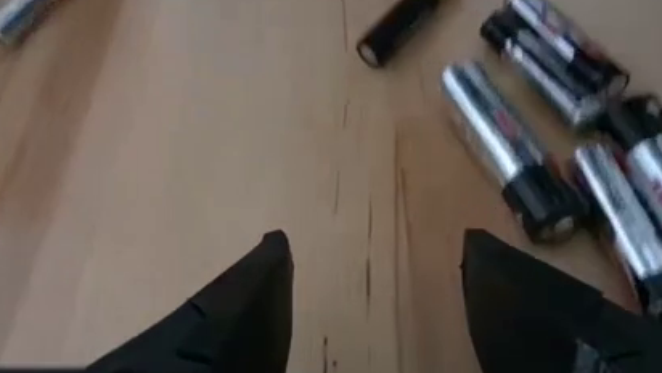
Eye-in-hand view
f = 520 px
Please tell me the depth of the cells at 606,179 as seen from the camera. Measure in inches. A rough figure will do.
The depth is 4 in.

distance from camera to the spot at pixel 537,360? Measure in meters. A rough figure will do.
I'd estimate 0.07 m.

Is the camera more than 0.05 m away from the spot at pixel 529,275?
yep

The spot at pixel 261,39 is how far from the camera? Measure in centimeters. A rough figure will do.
That's 18 cm.

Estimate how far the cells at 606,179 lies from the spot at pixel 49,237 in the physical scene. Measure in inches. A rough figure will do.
Around 6 in.

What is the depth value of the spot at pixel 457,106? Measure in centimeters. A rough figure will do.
Depth: 13 cm.

